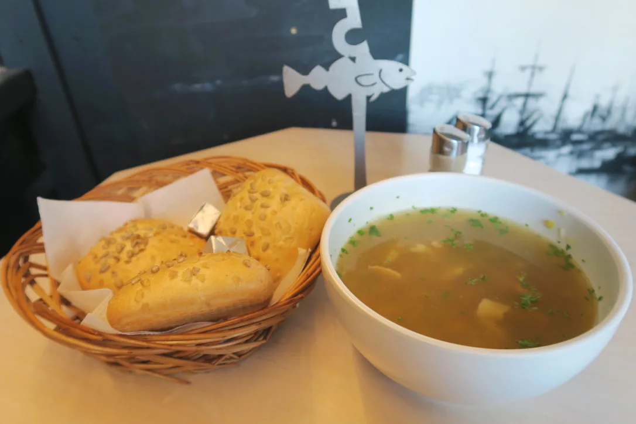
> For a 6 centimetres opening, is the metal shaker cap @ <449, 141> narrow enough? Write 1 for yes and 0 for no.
1
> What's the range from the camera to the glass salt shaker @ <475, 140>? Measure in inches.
about 20.3 inches
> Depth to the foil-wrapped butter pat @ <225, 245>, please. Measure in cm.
about 41.8 centimetres
